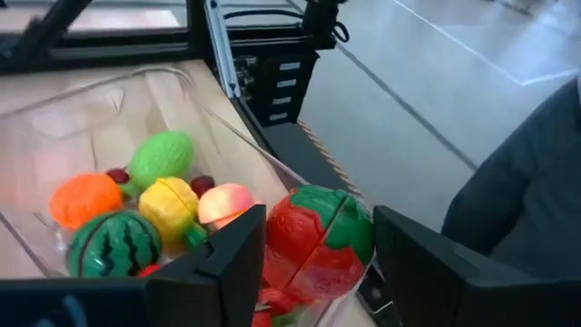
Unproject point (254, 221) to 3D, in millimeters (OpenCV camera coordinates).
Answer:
(-12, 17, 89)

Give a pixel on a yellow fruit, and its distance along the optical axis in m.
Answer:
(170,204), 0.250 m

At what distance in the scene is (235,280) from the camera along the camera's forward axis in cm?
6.7

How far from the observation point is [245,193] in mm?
265

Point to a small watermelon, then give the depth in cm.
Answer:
[103,244], 20.0 cm

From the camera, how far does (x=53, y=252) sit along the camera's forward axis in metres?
0.247

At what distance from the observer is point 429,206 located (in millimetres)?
1597

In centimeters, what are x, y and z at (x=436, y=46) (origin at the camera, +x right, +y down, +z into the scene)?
(153.8, -128.5, 313.3)

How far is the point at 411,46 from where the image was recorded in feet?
9.820

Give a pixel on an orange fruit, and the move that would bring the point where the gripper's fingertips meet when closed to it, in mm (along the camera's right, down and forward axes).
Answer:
(83, 197), offset (-184, 7, 132)

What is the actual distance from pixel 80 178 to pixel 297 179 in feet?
0.712

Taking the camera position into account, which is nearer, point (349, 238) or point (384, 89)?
point (349, 238)

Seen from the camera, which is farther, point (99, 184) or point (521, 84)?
point (521, 84)

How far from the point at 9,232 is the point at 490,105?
3053mm

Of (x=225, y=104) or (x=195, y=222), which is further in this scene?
(x=225, y=104)

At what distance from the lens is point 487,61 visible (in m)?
3.109

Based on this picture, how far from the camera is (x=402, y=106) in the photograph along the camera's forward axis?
2211mm

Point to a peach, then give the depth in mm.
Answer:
[225,202], 253 mm

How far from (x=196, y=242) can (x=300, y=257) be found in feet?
0.592

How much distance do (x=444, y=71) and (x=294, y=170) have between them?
293.4cm

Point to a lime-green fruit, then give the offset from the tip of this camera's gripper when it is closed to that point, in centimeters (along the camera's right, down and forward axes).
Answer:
(162, 156), offset (-13.5, -2.8, 17.2)

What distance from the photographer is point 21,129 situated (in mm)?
320
